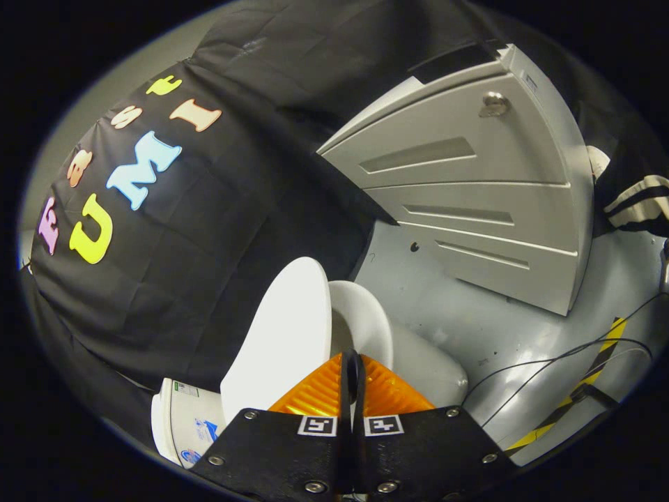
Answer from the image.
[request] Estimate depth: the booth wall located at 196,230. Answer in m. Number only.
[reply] 0.816
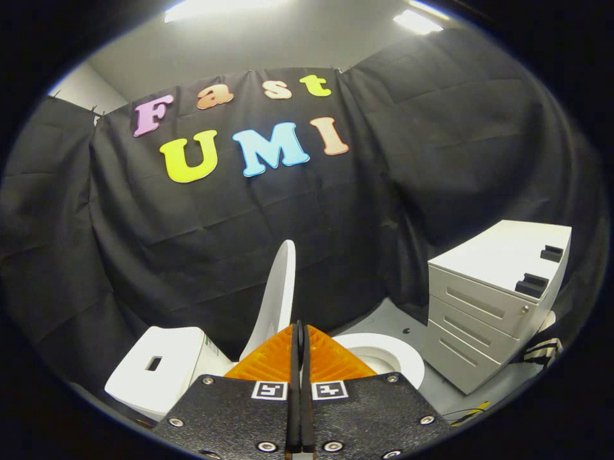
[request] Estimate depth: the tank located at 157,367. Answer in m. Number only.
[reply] 0.233
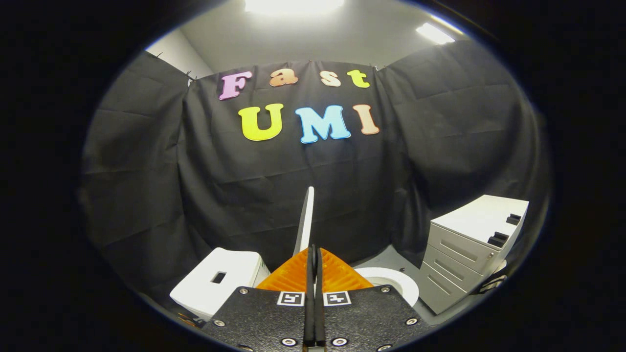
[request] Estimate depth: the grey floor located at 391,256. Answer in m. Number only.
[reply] 1.102
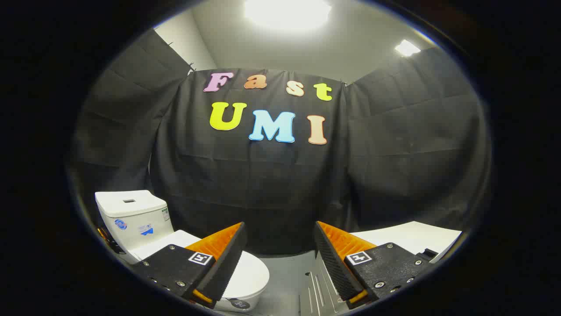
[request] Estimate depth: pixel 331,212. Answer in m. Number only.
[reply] 1.073
